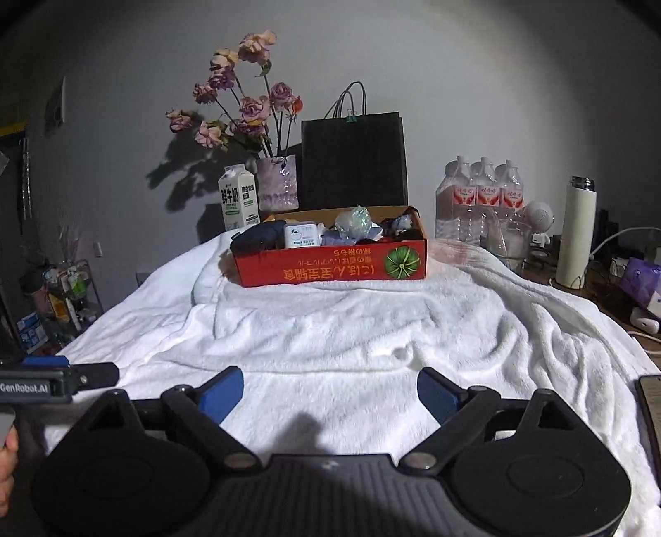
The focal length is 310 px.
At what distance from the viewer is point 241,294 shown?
20.14 inches

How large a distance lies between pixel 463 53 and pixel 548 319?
68.6 centimetres

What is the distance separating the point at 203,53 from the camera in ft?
2.408

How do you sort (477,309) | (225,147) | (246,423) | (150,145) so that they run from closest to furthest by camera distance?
(246,423) → (477,309) → (225,147) → (150,145)

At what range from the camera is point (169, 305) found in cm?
49.8

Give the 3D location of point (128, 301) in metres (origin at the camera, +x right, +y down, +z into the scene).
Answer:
(-0.380, 0.009, 0.484)

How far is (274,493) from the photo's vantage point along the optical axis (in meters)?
0.046

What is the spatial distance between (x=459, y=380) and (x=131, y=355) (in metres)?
0.386

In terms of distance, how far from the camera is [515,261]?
0.455m

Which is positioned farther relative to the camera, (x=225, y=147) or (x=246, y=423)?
(x=225, y=147)

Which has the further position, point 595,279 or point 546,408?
point 595,279

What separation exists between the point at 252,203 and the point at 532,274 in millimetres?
697

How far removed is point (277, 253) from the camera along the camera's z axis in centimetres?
49.9

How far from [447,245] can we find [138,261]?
1329 millimetres

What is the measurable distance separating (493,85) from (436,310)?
0.622 meters

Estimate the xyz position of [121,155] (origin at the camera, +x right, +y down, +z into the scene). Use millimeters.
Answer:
(-938, -630, 1020)

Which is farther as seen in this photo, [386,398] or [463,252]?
[463,252]

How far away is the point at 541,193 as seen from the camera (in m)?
0.623

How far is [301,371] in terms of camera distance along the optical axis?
0.996ft

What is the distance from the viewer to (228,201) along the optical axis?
0.748 m

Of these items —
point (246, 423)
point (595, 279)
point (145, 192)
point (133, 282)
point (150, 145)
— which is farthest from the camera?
point (133, 282)

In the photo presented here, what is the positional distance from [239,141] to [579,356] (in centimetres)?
83.1

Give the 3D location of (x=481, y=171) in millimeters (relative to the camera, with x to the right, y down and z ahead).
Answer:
(371, -312, 654)
